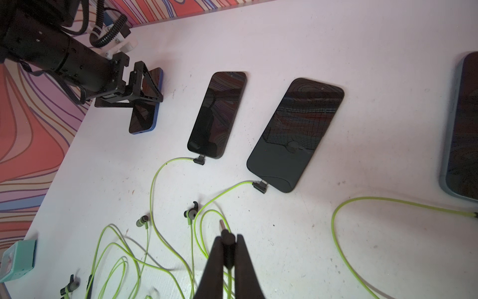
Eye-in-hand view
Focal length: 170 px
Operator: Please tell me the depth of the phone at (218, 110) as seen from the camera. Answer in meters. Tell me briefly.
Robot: Looks like 0.292 meters.
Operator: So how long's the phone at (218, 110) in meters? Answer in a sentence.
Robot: That's around 0.150 meters.
